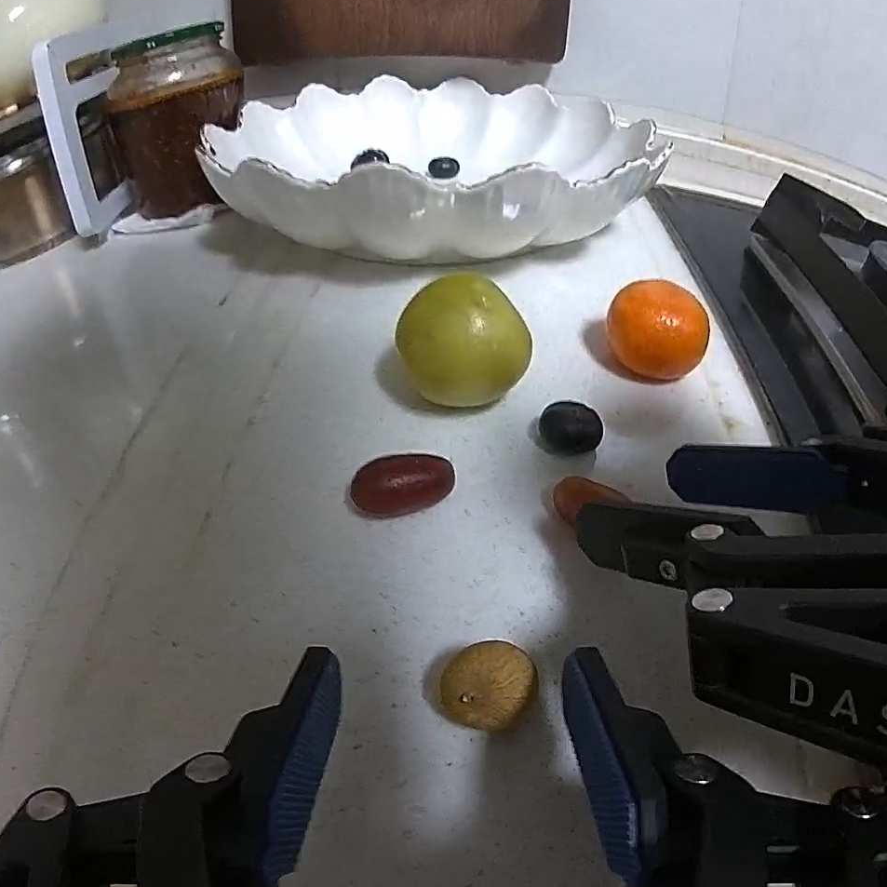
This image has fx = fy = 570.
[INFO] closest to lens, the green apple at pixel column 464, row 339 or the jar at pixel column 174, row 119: the green apple
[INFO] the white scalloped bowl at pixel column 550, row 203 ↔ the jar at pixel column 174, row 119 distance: 0.26 m
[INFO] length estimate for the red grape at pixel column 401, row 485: 0.03 m
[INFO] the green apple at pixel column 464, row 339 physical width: 0.04 m
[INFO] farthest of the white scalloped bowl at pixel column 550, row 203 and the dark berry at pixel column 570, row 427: the white scalloped bowl
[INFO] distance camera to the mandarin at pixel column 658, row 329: 0.20 m
